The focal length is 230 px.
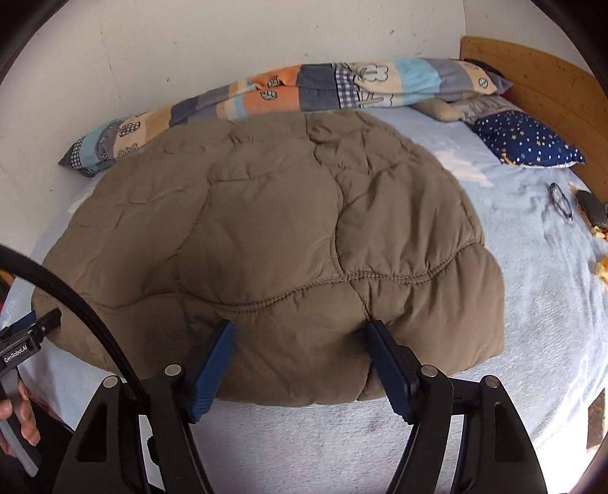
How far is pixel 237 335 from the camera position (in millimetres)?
110

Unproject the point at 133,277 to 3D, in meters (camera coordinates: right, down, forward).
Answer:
(-0.107, 0.011, 0.121)

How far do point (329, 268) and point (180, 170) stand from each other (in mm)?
171

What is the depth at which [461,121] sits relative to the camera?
49.0 cm

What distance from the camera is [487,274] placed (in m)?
0.103

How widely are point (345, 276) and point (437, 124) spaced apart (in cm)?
63.9

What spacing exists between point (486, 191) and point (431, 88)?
442 millimetres

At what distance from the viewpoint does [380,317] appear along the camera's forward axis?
0.107 metres

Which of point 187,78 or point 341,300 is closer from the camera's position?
point 341,300

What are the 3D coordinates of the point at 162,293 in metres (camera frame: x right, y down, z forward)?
(-0.082, 0.020, 0.119)

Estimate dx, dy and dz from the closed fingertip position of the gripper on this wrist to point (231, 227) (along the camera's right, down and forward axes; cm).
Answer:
(-4.2, -5.7, 0.5)

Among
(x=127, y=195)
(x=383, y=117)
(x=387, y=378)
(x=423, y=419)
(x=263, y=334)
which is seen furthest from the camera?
(x=383, y=117)

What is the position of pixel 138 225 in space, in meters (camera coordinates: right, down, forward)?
(-0.126, -0.027, 0.148)

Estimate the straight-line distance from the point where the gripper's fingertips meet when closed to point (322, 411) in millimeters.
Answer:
71

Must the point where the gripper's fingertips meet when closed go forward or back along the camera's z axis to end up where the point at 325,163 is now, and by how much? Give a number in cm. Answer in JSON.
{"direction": "forward", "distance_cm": 4.5}

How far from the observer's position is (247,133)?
0.239 metres

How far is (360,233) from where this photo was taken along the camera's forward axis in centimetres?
12.8

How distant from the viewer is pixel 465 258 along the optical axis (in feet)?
0.355

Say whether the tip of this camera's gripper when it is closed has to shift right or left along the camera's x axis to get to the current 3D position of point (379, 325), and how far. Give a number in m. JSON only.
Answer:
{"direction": "right", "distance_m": 0.035}

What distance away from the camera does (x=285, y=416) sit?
138 millimetres

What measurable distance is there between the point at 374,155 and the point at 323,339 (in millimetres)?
159

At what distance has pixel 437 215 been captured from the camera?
123 mm

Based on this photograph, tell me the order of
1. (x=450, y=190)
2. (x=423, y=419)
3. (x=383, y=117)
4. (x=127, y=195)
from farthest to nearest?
(x=383, y=117) → (x=127, y=195) → (x=450, y=190) → (x=423, y=419)

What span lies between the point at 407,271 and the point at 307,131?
207mm

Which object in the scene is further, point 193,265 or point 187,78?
point 187,78

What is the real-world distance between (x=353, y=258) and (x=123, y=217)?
19.3cm

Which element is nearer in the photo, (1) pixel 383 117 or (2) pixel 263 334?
(2) pixel 263 334
